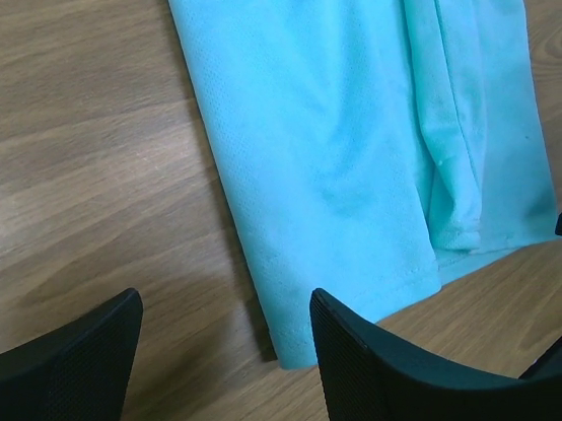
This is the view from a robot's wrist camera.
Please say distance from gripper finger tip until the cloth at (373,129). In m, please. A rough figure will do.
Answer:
0.12 m from the fingertips.
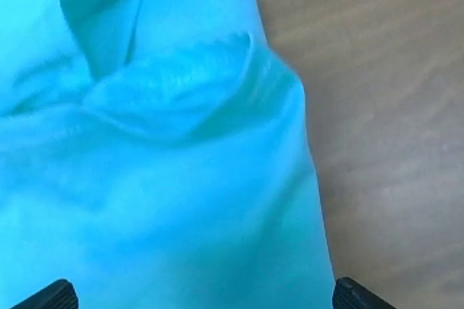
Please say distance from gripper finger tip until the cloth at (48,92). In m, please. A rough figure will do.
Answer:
0.11 m from the fingertips.
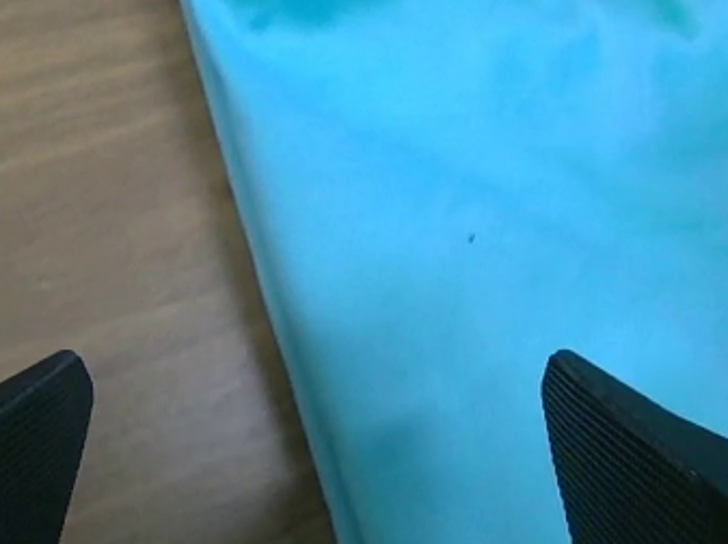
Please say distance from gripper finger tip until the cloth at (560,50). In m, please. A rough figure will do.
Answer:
0.12 m from the fingertips.
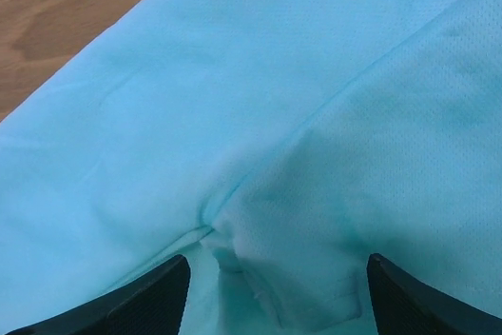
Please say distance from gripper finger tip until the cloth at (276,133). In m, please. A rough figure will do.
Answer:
0.05 m from the fingertips.
